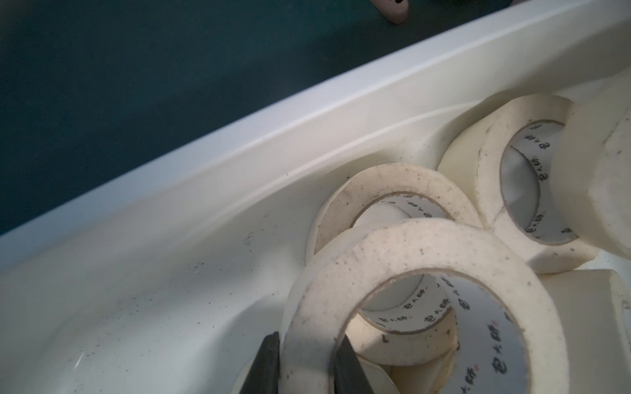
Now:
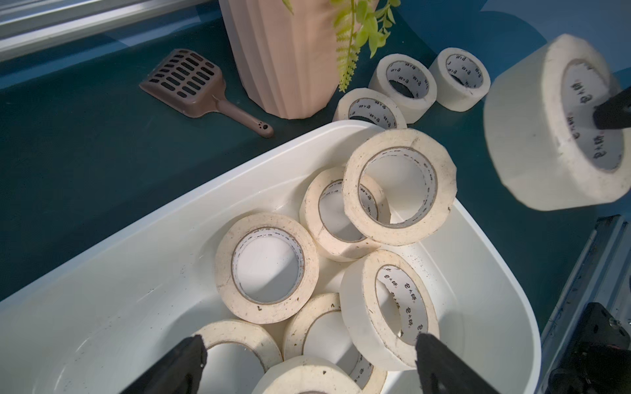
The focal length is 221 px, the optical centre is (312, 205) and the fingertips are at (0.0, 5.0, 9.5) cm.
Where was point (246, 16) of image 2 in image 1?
out of view
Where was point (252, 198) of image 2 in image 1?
[389, 131]
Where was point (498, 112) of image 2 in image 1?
out of view
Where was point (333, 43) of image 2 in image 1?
out of view
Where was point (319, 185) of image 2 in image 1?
[508, 125]
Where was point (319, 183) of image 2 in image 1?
[508, 121]
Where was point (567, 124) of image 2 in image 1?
out of view
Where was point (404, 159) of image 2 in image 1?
out of view
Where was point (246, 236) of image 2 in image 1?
[373, 204]
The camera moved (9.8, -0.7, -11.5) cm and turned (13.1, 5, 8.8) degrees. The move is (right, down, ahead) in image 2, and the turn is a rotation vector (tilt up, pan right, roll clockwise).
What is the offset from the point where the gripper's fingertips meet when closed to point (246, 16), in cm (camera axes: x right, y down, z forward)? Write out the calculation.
Match in image 1: out of view, so can't triangulate
Depth ≈ 20.6 cm
Right of the camera ≈ -6.2 cm
Down from the camera ≈ -16.6 cm
Offset = (right, down, depth) − fingertips = (-6.2, -16.6, 20.6) − (0.0, 5.0, 9.5) = (-6.2, -21.6, 11.1) cm
Between the fingers? no
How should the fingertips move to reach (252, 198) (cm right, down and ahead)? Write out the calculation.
Match in image 1: (389, 131)
Lens distortion: small
With the camera's turn undone = (389, 131) rotated by (-13.1, -5, -8.8) degrees = (357, 176)
Disparity in x = 357 − 252 = 105 px
Pixels from centre = 357 − 312 = 45 px
Depth = (focal length × move right − pixels from centre × move ahead) / disparity = (221 × 9.8 − 45 × (-11.5)) / 105 = (2165.8 − (-517.5)) / 105 = 2683.3 / 105 = 25.6 cm
Right of the camera = (x − centre x) × depth / focal length = (252 − 312) × 25.6 / 221 = -7.0 cm
Down from the camera = (y − centre y) × depth / focal length = (198 − 205) × 25.6 / 221 = -0.8 cm
Offset = (right, down, depth) − fingertips = (-7.0, -0.8, 25.6) − (0.0, 5.0, 9.5) = (-7.0, -5.8, 16.1) cm
Between the fingers? no
